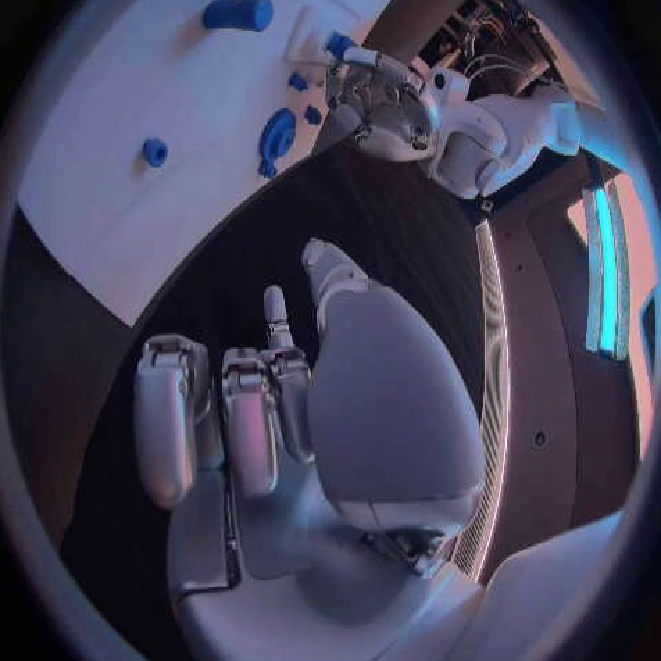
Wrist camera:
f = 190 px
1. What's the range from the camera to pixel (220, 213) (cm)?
About 20.7 cm.
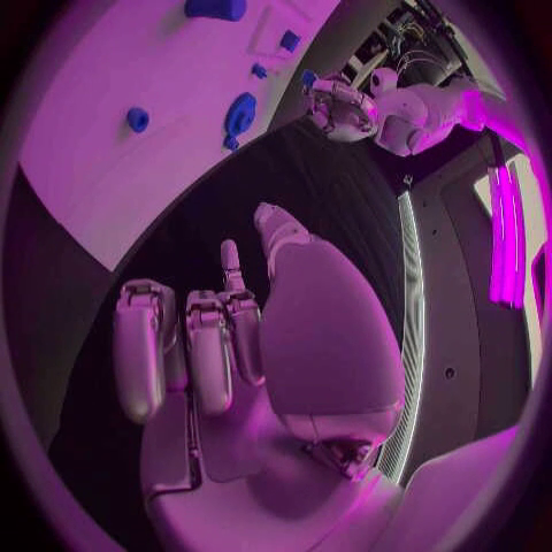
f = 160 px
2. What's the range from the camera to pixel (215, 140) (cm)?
About 19.7 cm.
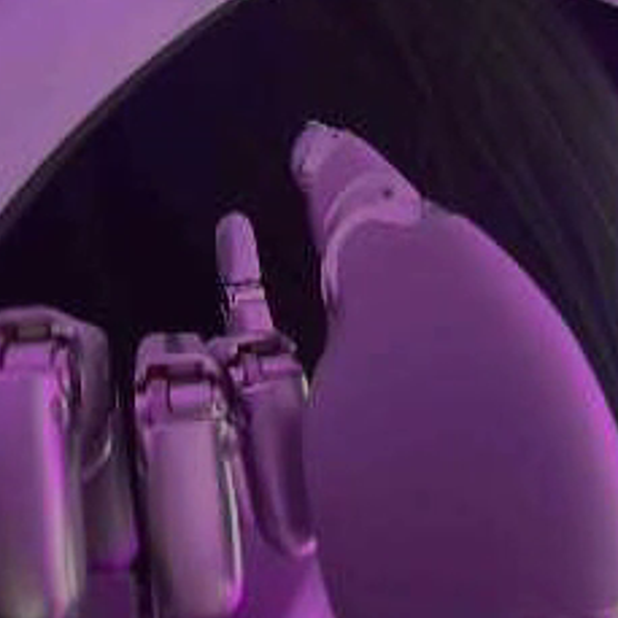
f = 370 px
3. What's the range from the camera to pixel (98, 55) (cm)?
About 18.3 cm.
